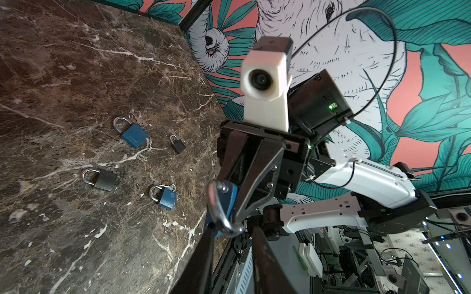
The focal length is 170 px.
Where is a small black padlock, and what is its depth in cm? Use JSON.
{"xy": [177, 145], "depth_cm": 45.6}
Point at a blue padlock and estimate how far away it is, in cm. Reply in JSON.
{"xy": [134, 135], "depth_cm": 36.4}
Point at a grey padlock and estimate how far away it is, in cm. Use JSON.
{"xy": [102, 178], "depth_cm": 29.7}
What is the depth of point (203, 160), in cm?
53.0
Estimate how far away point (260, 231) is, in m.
0.088
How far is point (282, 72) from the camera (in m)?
0.127
